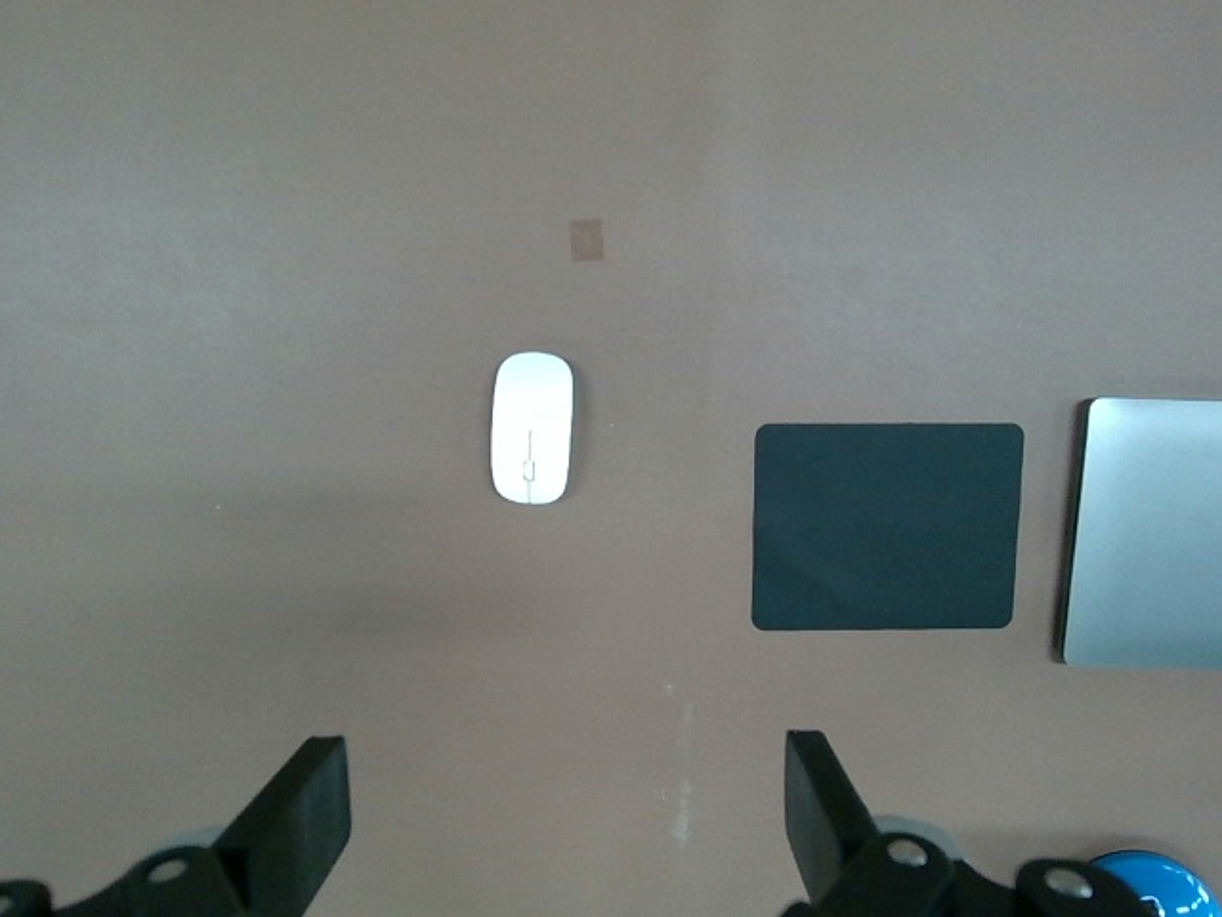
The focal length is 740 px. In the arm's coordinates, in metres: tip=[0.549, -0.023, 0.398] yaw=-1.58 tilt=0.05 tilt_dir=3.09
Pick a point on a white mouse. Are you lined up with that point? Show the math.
White mouse: at (531, 396)
Where the gripper would land: (605, 478)
Error right in the picture ≈ -0.052 m
Error up in the picture ≈ 0.064 m
Picture right, in the arm's axes = (cos(yaw), sin(yaw)) = (cos(-1.58), sin(-1.58)) = (-0.009, -1.000)
Picture up, in the arm's axes = (-sin(yaw), cos(yaw)) = (1.000, -0.009)
Move = error right * picture right + error up * picture up = -0.052 * (-0.009, -1.000) + 0.064 * (1.000, -0.009) = (0.064, 0.051) m
Target = tip + move = (0.549, -0.023) + (0.064, 0.051) = (0.613, 0.028) m
Distance to move = sqrt(0.064^2 + 0.051^2) = 0.082 m
Lined up (within 0.02 m)? 0.082 >= 0.02, so no
